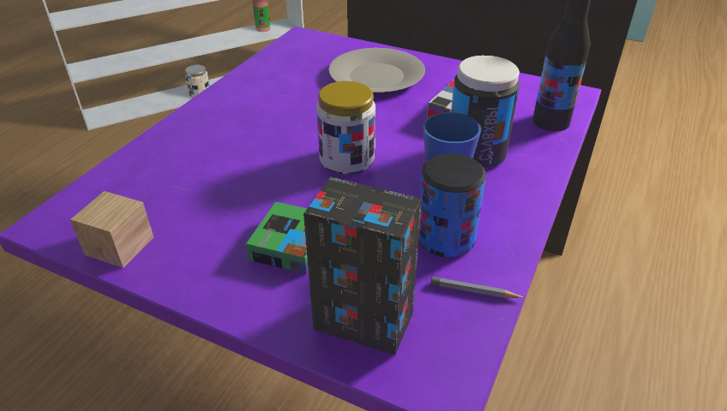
the can at (450, 204) distance from viewpoint - 67.5 centimeters.
depth at the box at (363, 262) - 55.2 centimeters.
depth of the spot at pixel (398, 87) - 103.6 centimeters.
